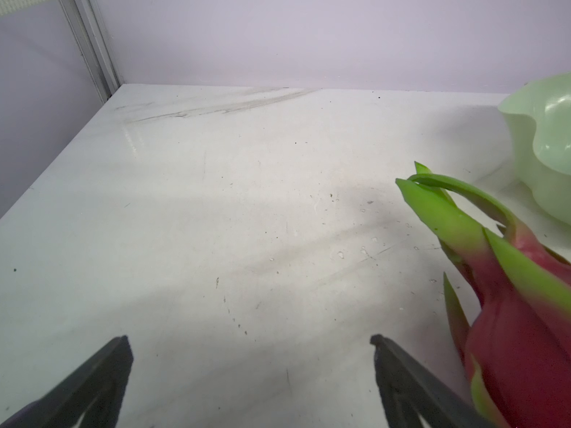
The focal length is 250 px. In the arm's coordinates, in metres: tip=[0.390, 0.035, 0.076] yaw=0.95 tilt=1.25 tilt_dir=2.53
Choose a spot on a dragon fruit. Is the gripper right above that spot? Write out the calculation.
Dragon fruit: pixel (532, 347)
Where the gripper would land: (255, 391)
Gap right in the picture ≈ 0.105 m
Gap up in the picture ≈ 0.000 m
Picture right, in the arm's axes = (cos(yaw), sin(yaw)) = (cos(0.95), sin(0.95)) = (0.582, 0.813)
Picture up, in the arm's axes = (-sin(yaw), cos(yaw)) = (-0.813, 0.582)
Move = gap right × picture right + gap up × picture up = 0.105 × (0.582, 0.813) + 0.000 × (-0.813, 0.582) = (0.061, 0.085) m
Target = tip + move = (0.390, 0.035) + (0.061, 0.085) = (0.451, 0.120) m
Distance to move = √(0.061² + 0.085²) = 0.105 m
Lined up (within 0.02 m)? 0.105 ≥ 0.02, so no
